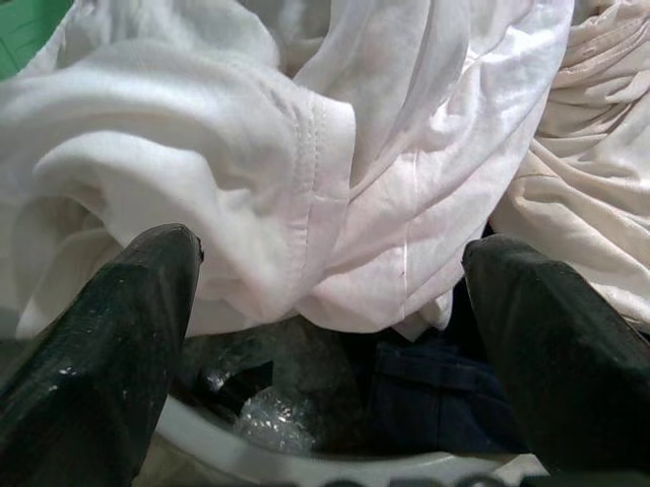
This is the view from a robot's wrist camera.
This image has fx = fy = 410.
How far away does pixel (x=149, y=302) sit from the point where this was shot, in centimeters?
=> 7.1 centimeters
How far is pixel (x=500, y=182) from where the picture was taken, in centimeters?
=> 19.4 centimeters
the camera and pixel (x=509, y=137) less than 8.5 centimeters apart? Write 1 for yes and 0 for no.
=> 0
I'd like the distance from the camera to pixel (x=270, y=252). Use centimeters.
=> 14.8 centimeters
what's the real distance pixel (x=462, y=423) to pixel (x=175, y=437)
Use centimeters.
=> 15.6 centimeters
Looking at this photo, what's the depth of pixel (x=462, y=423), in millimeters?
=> 185 millimeters
